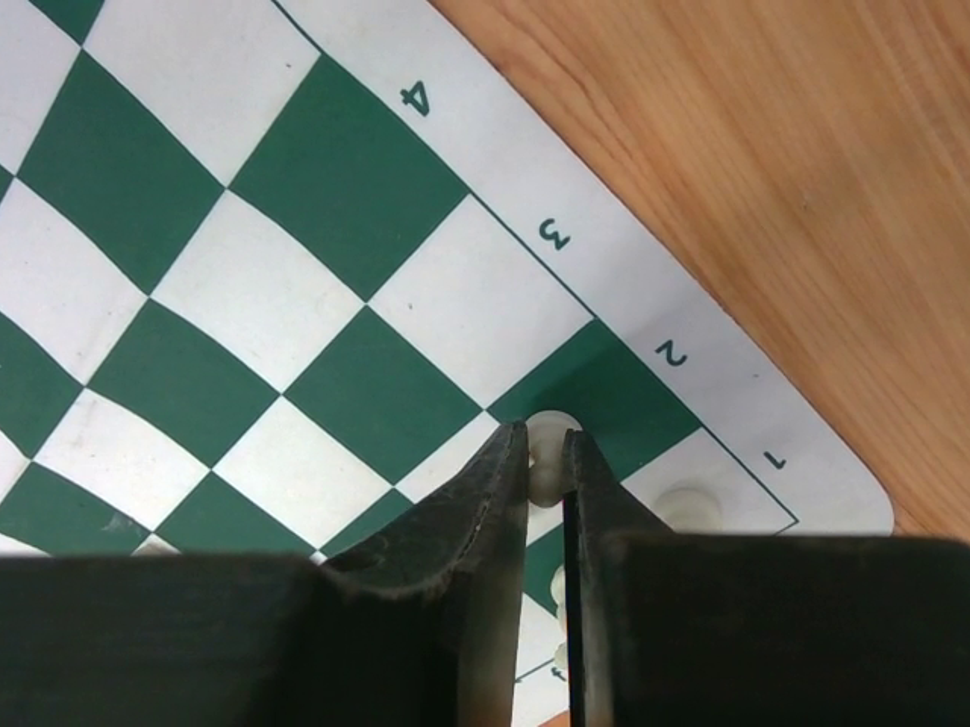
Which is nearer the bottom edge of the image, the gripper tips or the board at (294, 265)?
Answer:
the gripper tips
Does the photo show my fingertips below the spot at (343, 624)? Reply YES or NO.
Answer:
NO
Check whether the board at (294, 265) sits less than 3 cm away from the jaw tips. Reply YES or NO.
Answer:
NO
